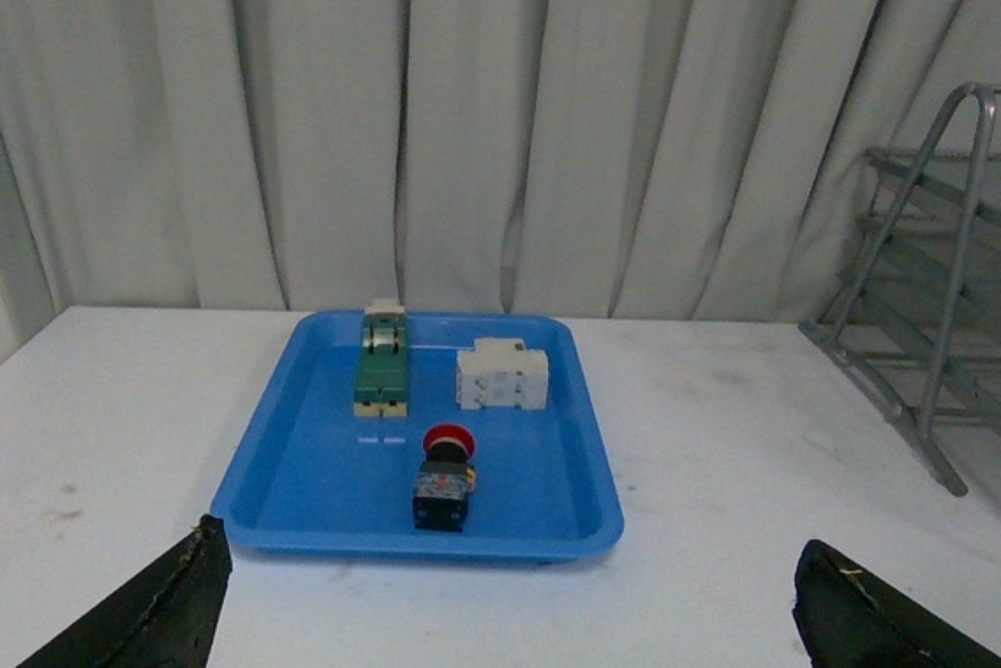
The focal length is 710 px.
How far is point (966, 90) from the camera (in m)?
0.501
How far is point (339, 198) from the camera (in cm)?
67.8
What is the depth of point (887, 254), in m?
0.654
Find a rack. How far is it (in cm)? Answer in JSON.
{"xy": [913, 321], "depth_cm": 61.9}
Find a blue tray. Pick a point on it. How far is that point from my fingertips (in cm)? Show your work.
Where the fingertips would meet: pixel (498, 534), depth ≈ 10.2 cm
Blue tray: pixel (318, 482), depth ≈ 52.7 cm
Ahead = object depth - fingertip depth = 52.7 - 10.2 = 42.5 cm
Right of the fingertips ≈ -9.7 cm
Down from the fingertips ≈ 5.1 cm
Distance = √(ahead² + right² + down²) = √(42.5² + (-9.7)² + 5.1²) = 43.9 cm
